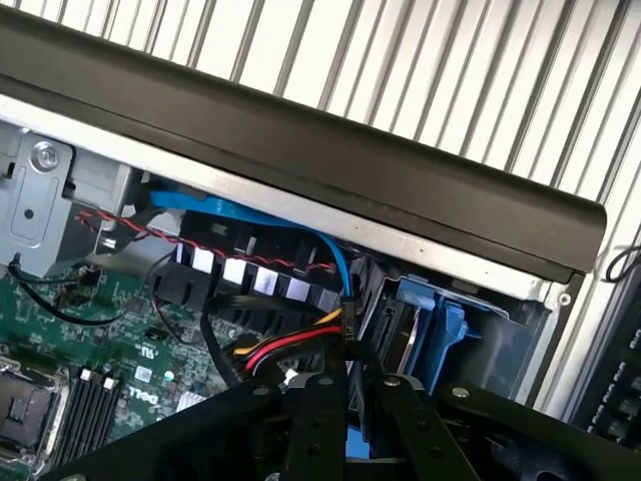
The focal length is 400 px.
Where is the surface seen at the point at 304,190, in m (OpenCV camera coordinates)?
(-0.006, -0.023, 0.165)

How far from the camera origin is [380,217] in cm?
16.4

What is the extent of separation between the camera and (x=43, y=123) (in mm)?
172

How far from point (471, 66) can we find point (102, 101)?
0.281 metres

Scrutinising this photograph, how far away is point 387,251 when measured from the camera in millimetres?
165

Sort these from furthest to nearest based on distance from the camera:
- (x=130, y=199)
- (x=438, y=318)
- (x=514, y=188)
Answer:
(x=438, y=318) → (x=130, y=199) → (x=514, y=188)

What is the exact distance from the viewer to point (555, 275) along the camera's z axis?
0.161m

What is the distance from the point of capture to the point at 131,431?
13.42 inches

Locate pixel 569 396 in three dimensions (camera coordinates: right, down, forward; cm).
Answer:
(21.6, 13.1, 33.7)

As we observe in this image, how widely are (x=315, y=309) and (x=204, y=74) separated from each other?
0.468 feet

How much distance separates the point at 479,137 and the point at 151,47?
28.9cm

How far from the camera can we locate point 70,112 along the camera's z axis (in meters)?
0.171

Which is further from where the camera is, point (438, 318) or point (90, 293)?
point (90, 293)

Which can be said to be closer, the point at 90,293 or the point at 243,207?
the point at 243,207

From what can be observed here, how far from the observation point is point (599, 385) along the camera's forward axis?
31.8 centimetres

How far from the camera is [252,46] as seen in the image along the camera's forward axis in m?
0.334

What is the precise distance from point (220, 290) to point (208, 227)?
0.132ft

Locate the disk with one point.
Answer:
(426, 316)
